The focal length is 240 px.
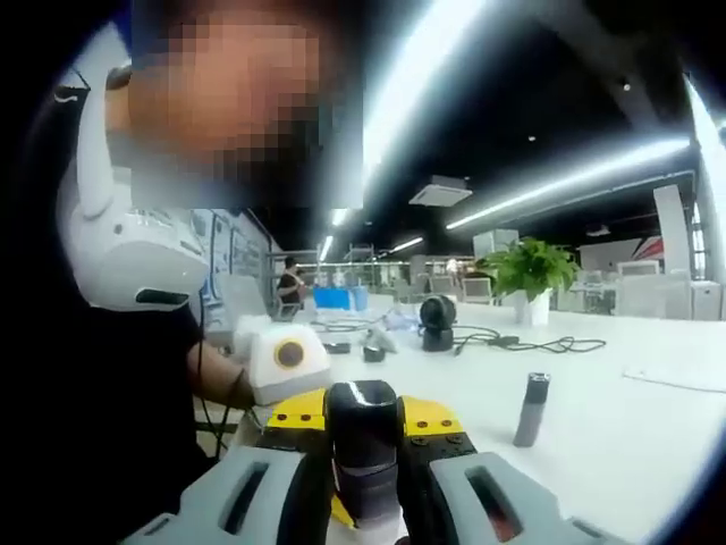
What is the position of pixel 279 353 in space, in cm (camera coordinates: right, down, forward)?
(-8.1, 6.3, 18.9)

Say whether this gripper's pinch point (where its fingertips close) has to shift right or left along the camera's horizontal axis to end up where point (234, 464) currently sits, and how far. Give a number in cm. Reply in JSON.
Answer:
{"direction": "left", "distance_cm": 5.1}

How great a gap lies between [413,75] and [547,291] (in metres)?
2.118

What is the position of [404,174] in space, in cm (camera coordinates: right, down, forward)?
(50.4, -177.1, 372.9)

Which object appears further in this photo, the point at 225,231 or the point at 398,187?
the point at 398,187

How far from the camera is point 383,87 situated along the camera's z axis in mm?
1799

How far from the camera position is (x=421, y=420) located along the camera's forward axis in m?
0.079

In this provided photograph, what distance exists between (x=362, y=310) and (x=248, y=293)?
2.358 ft

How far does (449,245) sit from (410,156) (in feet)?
8.966

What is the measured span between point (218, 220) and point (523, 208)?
5.224m

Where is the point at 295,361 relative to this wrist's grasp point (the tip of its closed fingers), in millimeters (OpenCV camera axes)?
(-81, 16, 68)

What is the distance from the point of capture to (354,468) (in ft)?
0.292

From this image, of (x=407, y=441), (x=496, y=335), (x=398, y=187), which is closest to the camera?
(x=407, y=441)

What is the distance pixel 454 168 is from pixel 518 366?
12.120ft

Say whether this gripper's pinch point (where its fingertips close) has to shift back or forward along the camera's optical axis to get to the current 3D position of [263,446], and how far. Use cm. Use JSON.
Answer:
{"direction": "back", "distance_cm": 7.1}

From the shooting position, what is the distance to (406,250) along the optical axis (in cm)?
584.1

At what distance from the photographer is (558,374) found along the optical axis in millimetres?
319

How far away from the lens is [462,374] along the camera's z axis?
412 mm

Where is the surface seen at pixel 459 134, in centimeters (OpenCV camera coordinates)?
(109.9, -186.9, 253.5)

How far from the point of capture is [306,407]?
8.5cm

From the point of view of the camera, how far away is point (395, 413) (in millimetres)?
89

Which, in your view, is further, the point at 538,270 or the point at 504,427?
the point at 538,270

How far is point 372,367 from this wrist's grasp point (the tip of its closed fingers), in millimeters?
384

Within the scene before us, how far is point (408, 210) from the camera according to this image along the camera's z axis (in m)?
5.165

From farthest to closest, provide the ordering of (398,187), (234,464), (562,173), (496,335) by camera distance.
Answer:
(398,187) → (562,173) → (496,335) → (234,464)

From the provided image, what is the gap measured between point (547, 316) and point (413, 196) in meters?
3.945
